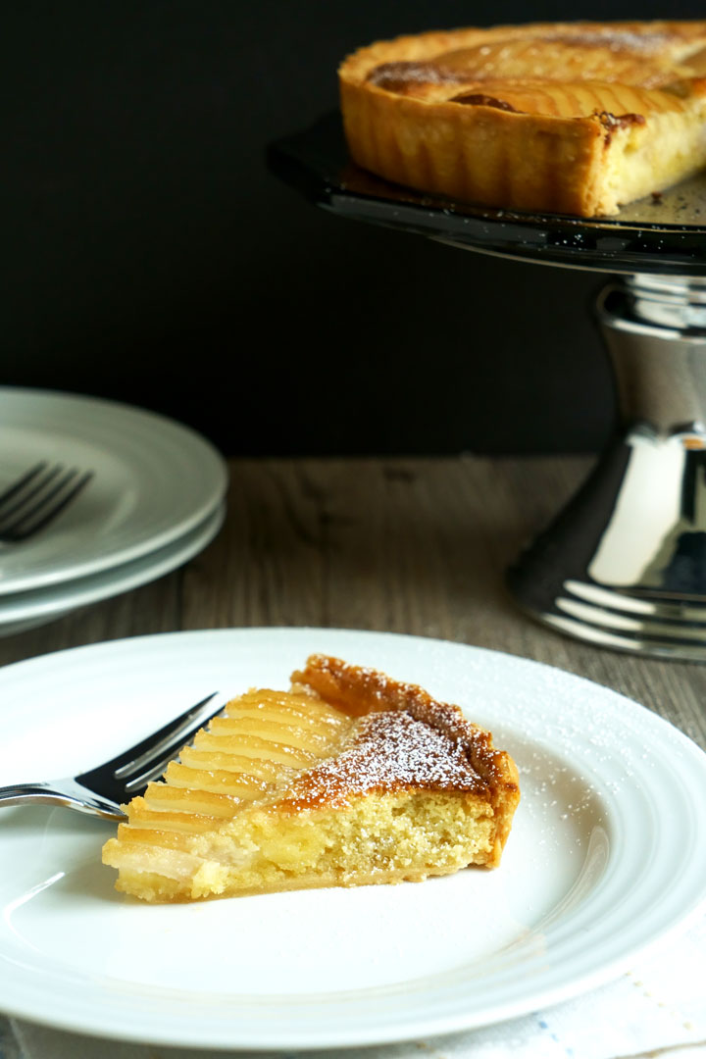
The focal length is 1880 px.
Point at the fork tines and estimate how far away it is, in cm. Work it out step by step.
Position in the image: (148, 755)
Edges: (90, 789), (222, 702)
Size in the image = √((222 - 90)² + (789 - 702)²) = 158 px
Physical size ≈ 4.6 cm
Depth = focal length × physical size / size in the image = 1880 × 4.6 / 158 = 54.7 cm
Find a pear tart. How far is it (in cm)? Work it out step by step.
Position in the image: (319, 792)
Edges: (106, 843), (509, 757)
Size in the image = √((509 - 106)² + (843 - 757)²) = 412 px
Physical size ≈ 11.4 cm
Depth = focal length × physical size / size in the image = 1880 × 11.4 / 412 = 52.0 cm
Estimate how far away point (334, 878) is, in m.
0.515
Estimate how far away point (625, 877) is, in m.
0.494
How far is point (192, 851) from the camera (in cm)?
50.4
